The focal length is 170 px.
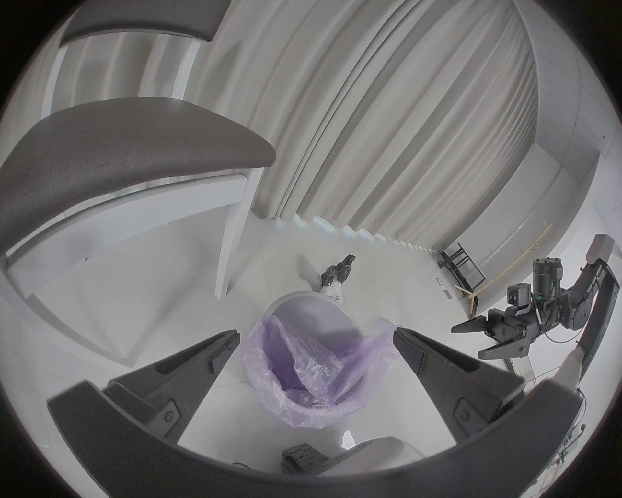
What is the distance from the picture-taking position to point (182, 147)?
107mm

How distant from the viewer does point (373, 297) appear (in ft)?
2.744

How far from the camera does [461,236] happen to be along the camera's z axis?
2395 mm

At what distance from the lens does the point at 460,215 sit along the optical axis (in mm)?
1767

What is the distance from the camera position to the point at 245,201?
260 mm

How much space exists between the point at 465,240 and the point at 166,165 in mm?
3650

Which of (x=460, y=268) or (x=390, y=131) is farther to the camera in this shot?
(x=460, y=268)

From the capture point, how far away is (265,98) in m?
0.483

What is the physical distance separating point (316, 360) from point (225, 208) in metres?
0.770

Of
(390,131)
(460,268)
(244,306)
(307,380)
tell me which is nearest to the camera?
(307,380)

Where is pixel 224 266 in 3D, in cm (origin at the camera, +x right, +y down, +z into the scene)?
(-20.2, 3.9, 35.9)

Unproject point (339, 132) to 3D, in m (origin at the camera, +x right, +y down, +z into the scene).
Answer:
(0.118, -0.490, 0.605)

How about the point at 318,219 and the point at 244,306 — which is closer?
the point at 244,306

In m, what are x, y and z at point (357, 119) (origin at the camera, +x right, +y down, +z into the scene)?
(0.207, -0.584, 0.619)

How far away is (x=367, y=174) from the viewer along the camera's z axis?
0.852 metres

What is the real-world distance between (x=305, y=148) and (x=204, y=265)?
22.70 inches

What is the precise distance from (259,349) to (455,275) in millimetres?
3420

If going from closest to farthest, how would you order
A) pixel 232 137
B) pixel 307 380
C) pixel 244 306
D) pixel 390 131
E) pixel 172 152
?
pixel 172 152, pixel 232 137, pixel 307 380, pixel 244 306, pixel 390 131

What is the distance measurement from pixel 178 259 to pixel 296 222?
637 mm

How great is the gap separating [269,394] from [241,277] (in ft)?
1.420

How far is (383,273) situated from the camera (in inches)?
42.03

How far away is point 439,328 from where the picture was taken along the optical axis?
38.44 inches

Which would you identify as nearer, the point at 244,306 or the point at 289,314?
the point at 289,314
